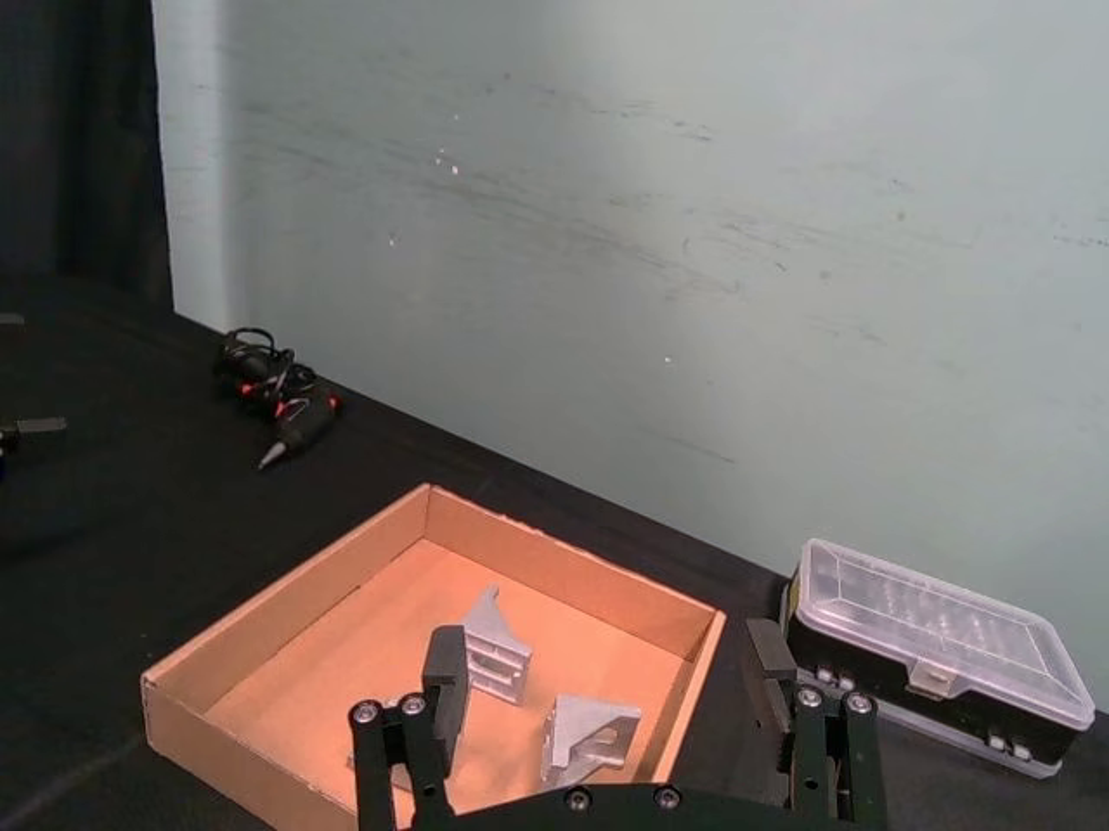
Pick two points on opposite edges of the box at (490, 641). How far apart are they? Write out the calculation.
Physical size ≈ 27.8 cm
Endpoints: (142, 698), (707, 607)
Size in the image = √((707 − 142)² + (698 − 607)²) = 572 px
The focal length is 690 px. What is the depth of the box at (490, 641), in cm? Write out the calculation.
Depth = focal length × physical size ÷ size in the image = 690 × 27.8 ÷ 572 = 33.5 cm
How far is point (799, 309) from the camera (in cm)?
69.5
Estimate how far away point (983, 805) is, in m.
0.35
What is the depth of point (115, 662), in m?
0.32
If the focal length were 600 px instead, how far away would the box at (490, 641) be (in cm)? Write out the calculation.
Depth = focal length × physical size ÷ size in the image = 600 × 27.8 ÷ 572 = 29.2 cm
